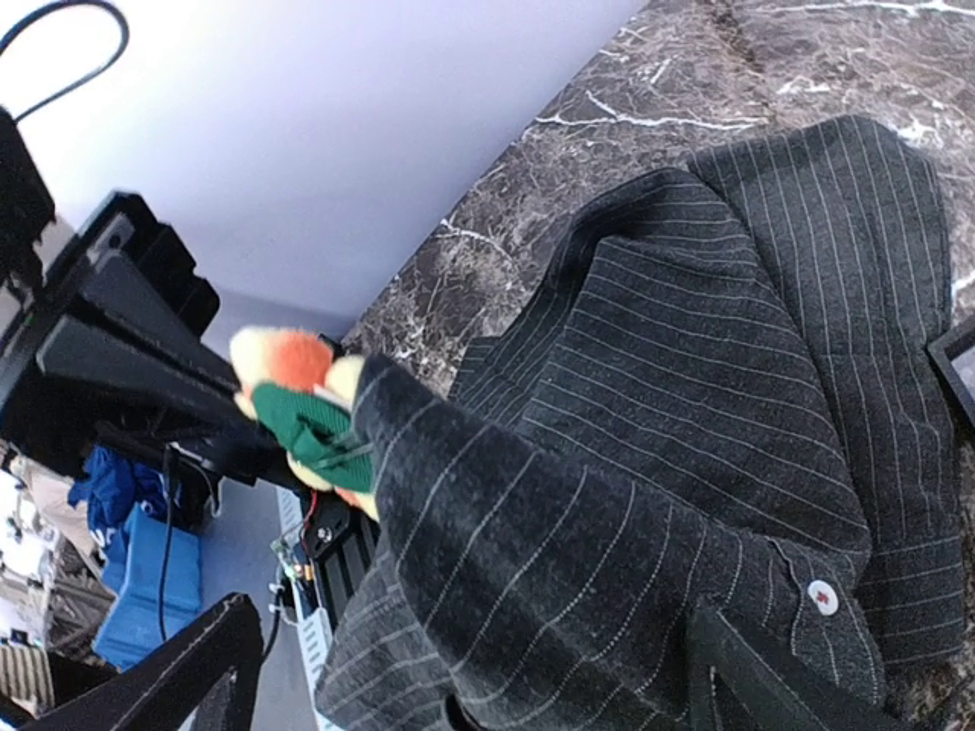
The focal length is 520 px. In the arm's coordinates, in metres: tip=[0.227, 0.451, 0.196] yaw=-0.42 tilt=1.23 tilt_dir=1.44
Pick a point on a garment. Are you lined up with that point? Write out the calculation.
Garment: at (642, 456)
Where the gripper would land if lowered straight down: (492, 634)
Offset right in the picture ≈ -0.004 m
Offset up in the picture ≈ 0.096 m
Picture right, in the arm's axes = (cos(yaw), sin(yaw)) = (cos(-0.42), sin(-0.42)) = (0.913, -0.408)
Picture up, in the arm's axes = (-sin(yaw), cos(yaw)) = (0.408, 0.913)
Move = offset right · picture right + offset up · picture up = -0.004 · (0.913, -0.408) + 0.096 · (0.408, 0.913) = (0.036, 0.089) m
Target = tip + move = (0.227, 0.451) + (0.036, 0.089) = (0.263, 0.540) m
Distance to move = √(0.036² + 0.089²) = 0.096 m
Lined up (within 0.02 m)? 0.096 ≥ 0.02, so no
